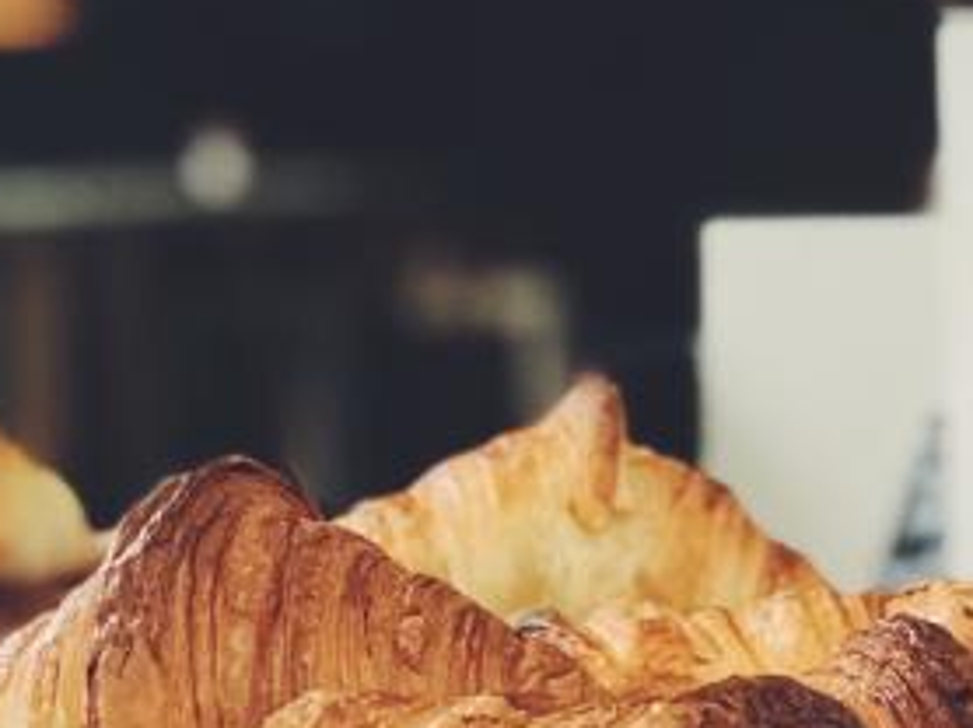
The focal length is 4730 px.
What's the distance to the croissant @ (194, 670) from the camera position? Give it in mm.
1068
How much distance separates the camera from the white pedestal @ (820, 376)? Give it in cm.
160.6
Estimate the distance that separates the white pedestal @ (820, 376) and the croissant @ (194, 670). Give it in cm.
57.9
